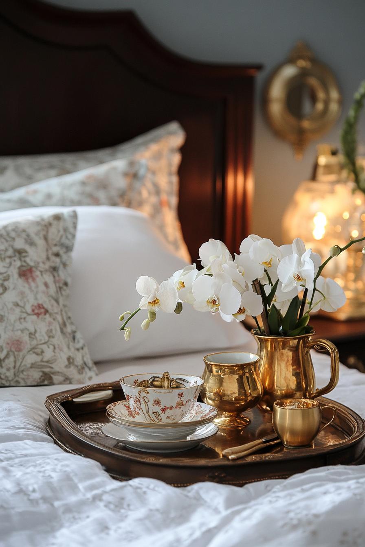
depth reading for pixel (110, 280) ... 1.59 metres
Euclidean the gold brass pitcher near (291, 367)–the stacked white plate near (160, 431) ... 0.23 metres
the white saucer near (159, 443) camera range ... 1.09 metres
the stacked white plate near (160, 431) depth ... 1.10 metres
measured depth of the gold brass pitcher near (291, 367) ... 1.21 metres
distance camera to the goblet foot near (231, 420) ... 1.21 metres
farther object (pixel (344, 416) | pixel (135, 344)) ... Pixel (135, 344)
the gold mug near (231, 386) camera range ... 1.17 metres
